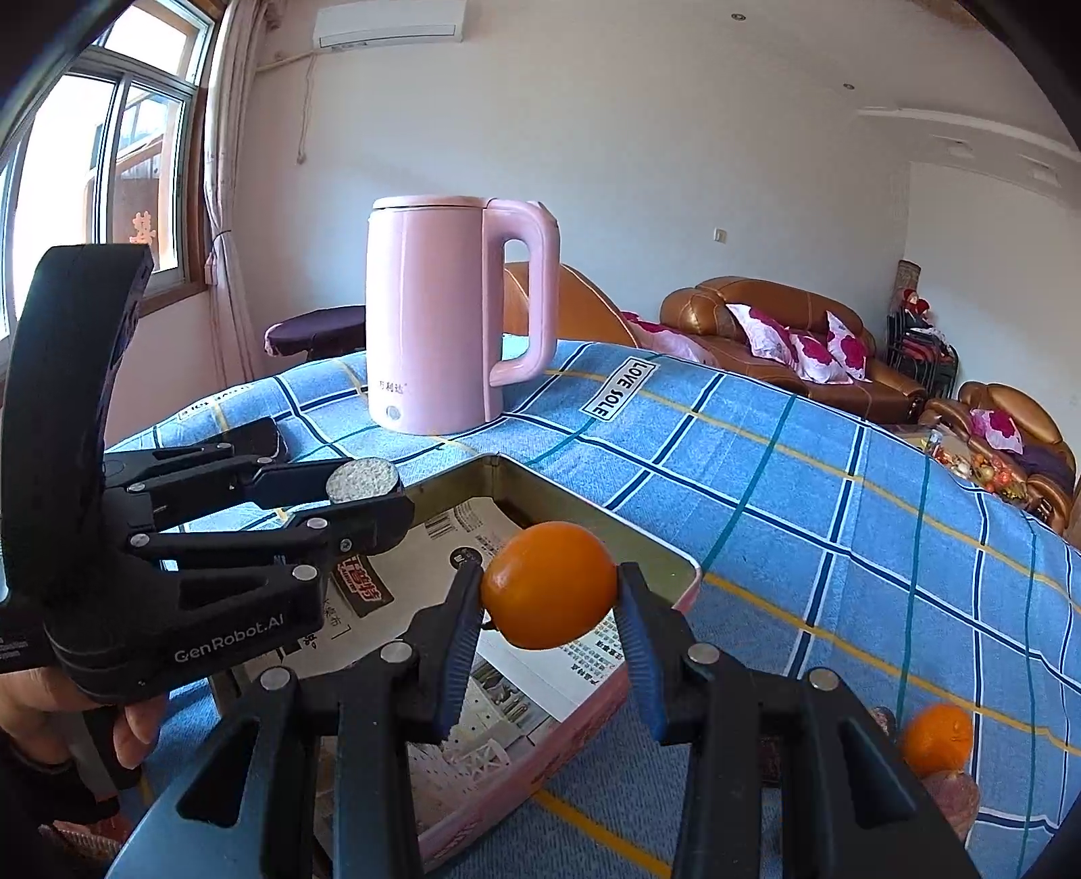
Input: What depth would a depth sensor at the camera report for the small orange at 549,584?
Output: 10.3 centimetres.
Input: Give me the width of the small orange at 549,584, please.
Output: 3.6 centimetres.
